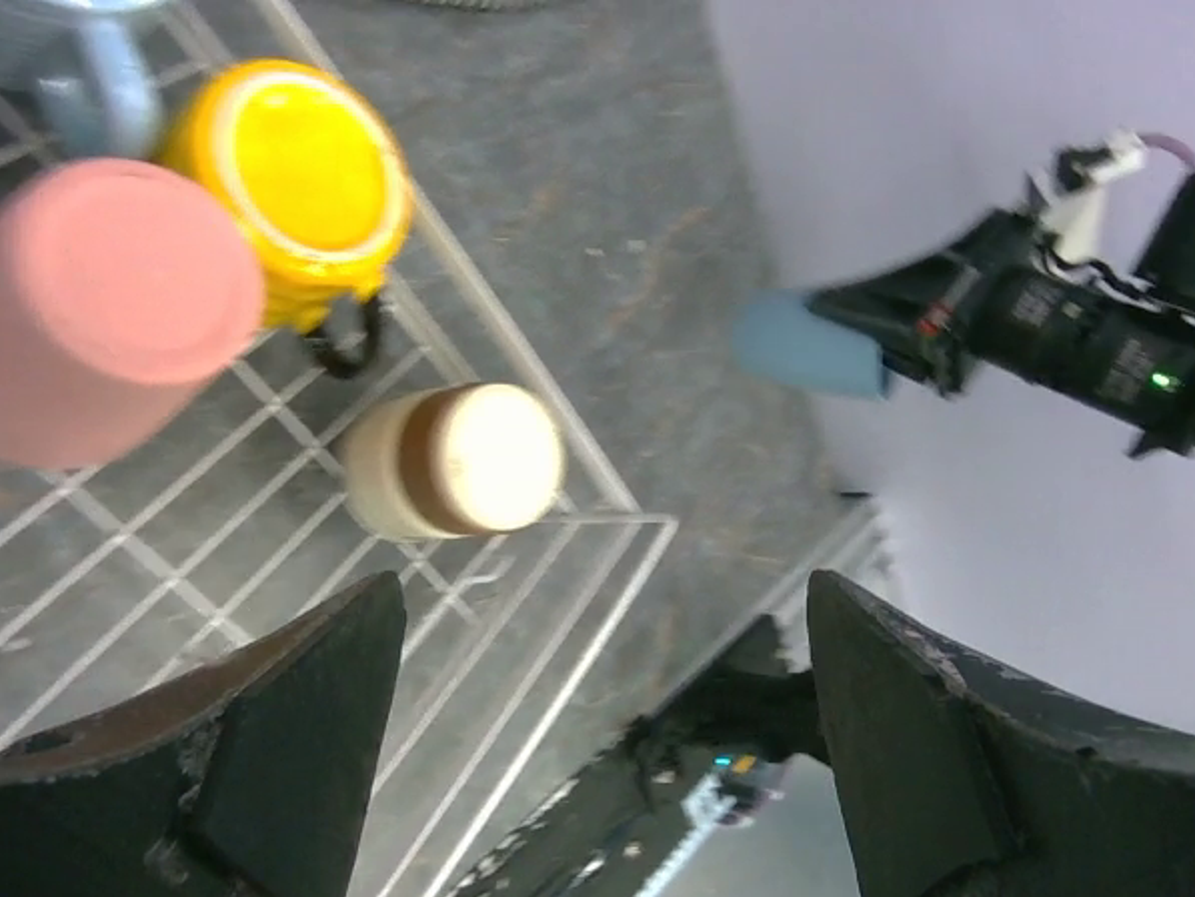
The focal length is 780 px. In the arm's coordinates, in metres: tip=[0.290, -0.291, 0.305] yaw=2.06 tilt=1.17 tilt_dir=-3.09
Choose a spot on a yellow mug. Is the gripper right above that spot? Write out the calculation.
Yellow mug: at (277, 139)
Spot straight below the gripper: (152, 576)
Offset right in the image ≈ -0.004 m
Offset up in the image ≈ 0.155 m
Image right, in the arm's axes = (cos(yaw), sin(yaw)) = (cos(2.06), sin(2.06)) = (-0.470, 0.883)
Image up, in the arm's axes = (-sin(yaw), cos(yaw)) = (-0.883, -0.470)
Move = offset right × image right + offset up × image up = -0.004 × (-0.470, 0.883) + 0.155 × (-0.883, -0.470) = (-0.135, -0.076) m
Target = tip + move = (0.290, -0.291) + (-0.135, -0.076) = (0.155, -0.367) m
Distance to move = √((-0.135)² + (-0.076)²) = 0.155 m
Lined up (within 0.02 m)? 0.155 ≥ 0.02, so no
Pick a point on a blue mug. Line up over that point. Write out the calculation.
Blue mug: at (69, 51)
Spot straight below the gripper: (152, 576)
Offset right in the image ≈ -0.060 m
Offset up in the image ≈ 0.176 m
Image right, in the arm's axes = (cos(yaw), sin(yaw)) = (cos(2.06), sin(2.06)) = (-0.470, 0.883)
Image up, in the arm's axes = (-sin(yaw), cos(yaw)) = (-0.883, -0.470)
Move = offset right × image right + offset up × image up = -0.060 × (-0.470, 0.883) + 0.176 × (-0.883, -0.470) = (-0.127, -0.136) m
Target = tip + move = (0.290, -0.291) + (-0.127, -0.136) = (0.163, -0.427) m
Distance to move = √((-0.127)² + (-0.136)²) = 0.186 m
Lined up before the move (within 0.02 m)? 0.186 ≥ 0.02, so no
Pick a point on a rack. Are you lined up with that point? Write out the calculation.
Rack: at (117, 575)
Spot straight below the gripper: (152, 576)
Offset right in the image ≈ -0.013 m
Offset up in the image ≈ 0.000 m
Image right, in the arm's axes = (cos(yaw), sin(yaw)) = (cos(2.06), sin(2.06)) = (-0.470, 0.883)
Image up, in the arm's axes = (-sin(yaw), cos(yaw)) = (-0.883, -0.470)
Move = offset right × image right + offset up × image up = -0.013 × (-0.470, 0.883) + 0.000 × (-0.883, -0.470) = (0.006, -0.011) m
Target = tip + move = (0.290, -0.291) + (0.006, -0.011) = (0.296, -0.302) m
Distance to move = √(0.006² + (-0.011)²) = 0.013 m
Lined up (within 0.02 m)? 0.013 < 0.02, so yes
